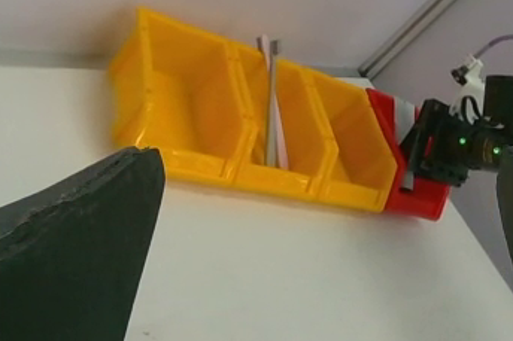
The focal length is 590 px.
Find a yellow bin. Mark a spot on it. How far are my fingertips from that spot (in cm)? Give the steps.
Where the fingertips would meet: at (324, 160), depth ≈ 14.9 cm
Yellow bin: at (176, 72), depth ≈ 70.5 cm
Forward = object depth - fingertip depth = 70.5 - 14.9 = 55.6 cm
Right of the fingertips ≈ -17.8 cm
Down from the fingertips ≈ -3.8 cm
Total distance = sqrt(forward^2 + right^2 + down^2) = sqrt(55.6^2 + (-17.8)^2 + (-3.8)^2) = 58.5 cm
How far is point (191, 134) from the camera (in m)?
0.668
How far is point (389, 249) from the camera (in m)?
0.780
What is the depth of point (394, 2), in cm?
97.1
